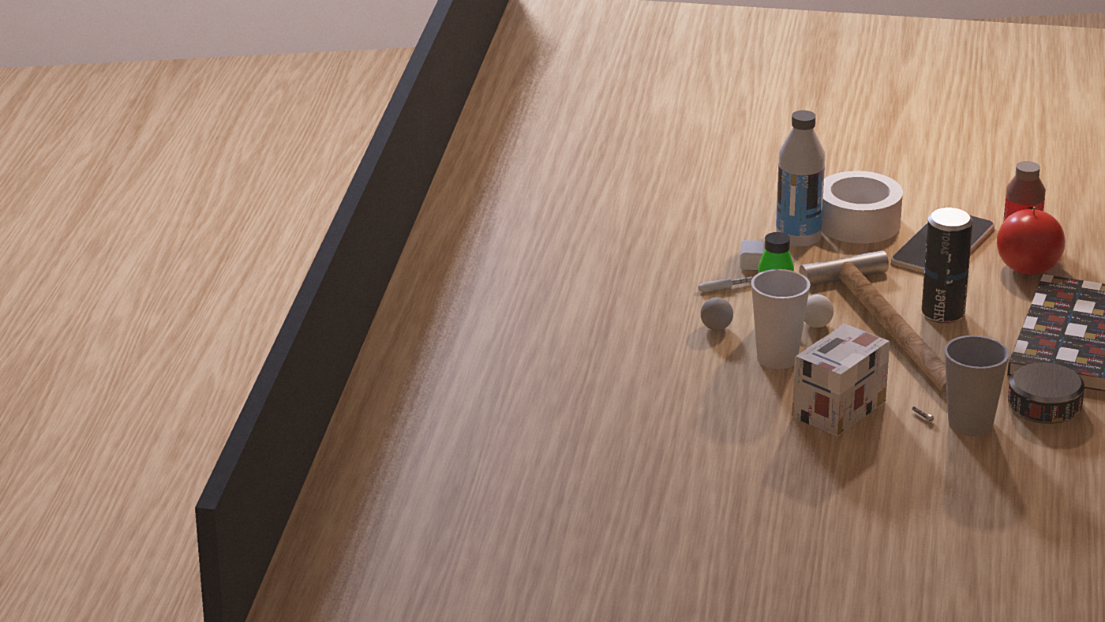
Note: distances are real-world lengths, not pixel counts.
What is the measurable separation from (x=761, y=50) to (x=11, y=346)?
68.90 inches

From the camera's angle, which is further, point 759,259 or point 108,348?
point 108,348

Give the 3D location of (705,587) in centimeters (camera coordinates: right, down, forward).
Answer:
(15.9, 28.8, 292.8)

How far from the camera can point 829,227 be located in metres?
3.585

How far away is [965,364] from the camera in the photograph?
3.196 metres

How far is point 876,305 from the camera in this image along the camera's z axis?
11.130ft

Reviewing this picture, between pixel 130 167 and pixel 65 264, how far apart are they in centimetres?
41.8

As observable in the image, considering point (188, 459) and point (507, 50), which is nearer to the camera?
point (507, 50)

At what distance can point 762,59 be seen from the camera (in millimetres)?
4054

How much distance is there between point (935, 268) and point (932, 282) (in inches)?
0.78

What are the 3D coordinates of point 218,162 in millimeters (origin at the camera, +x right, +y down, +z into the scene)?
(-691, -308, 5812)

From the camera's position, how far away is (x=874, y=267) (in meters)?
3.489

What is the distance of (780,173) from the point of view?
353.5cm

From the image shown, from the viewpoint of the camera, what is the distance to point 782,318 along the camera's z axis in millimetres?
3265

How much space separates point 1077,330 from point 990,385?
256mm

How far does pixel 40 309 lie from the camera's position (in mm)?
5284
